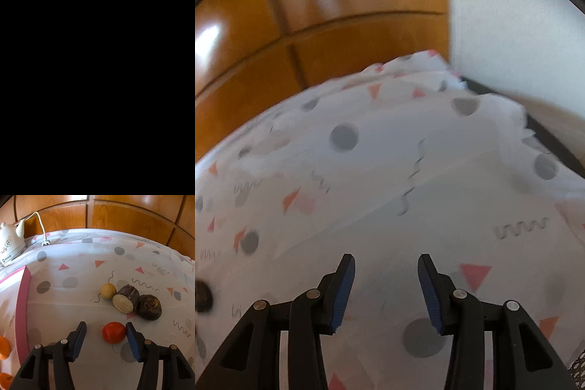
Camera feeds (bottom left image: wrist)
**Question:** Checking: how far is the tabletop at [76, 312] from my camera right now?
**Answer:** around 13.3 centimetres

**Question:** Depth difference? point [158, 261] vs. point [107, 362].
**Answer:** around 14.7 centimetres

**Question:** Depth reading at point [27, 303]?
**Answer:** around 13.3 centimetres

